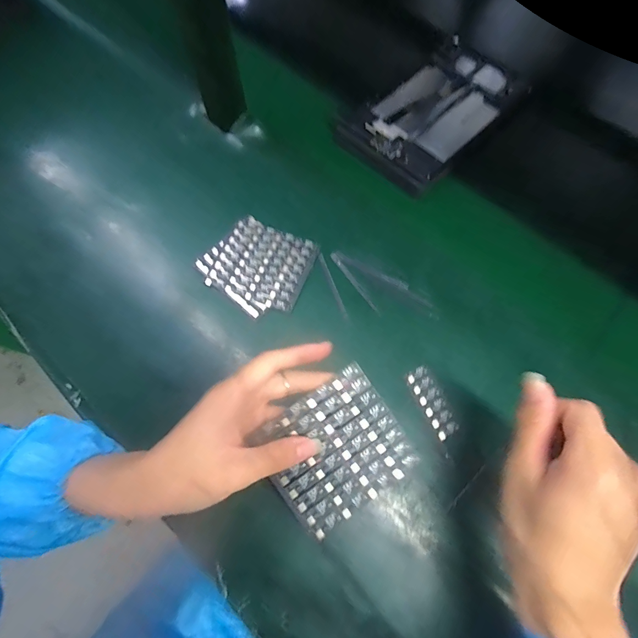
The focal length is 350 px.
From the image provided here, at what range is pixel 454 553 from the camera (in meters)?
0.305

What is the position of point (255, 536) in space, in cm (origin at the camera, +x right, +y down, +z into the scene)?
(-5.7, 19.4, 31.5)

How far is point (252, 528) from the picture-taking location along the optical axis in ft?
1.042

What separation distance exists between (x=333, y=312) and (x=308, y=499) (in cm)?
19.1

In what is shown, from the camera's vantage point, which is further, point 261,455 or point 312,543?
point 312,543

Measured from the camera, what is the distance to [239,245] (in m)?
0.420

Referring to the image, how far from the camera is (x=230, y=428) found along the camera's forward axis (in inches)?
9.79

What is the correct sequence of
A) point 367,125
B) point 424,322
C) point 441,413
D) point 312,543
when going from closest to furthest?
point 312,543 → point 441,413 → point 424,322 → point 367,125

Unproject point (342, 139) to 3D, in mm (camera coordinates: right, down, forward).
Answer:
(31, -230, 453)

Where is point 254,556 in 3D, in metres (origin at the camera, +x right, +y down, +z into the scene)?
(-0.056, 0.208, 0.309)

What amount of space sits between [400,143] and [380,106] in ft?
0.235

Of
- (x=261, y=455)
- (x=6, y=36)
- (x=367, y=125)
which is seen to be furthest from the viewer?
(x=6, y=36)

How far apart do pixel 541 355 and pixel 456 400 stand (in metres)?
0.117

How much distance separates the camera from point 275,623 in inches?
11.52

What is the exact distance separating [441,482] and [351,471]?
10.9 centimetres

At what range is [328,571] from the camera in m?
0.307

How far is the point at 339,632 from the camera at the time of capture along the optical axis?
0.946ft

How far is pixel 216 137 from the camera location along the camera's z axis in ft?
1.564

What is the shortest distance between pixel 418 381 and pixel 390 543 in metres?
0.148

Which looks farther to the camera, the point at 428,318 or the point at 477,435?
the point at 428,318

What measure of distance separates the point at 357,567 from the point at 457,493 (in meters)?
0.111

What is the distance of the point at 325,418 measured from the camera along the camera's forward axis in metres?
0.280

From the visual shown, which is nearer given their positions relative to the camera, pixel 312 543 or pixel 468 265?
pixel 312 543
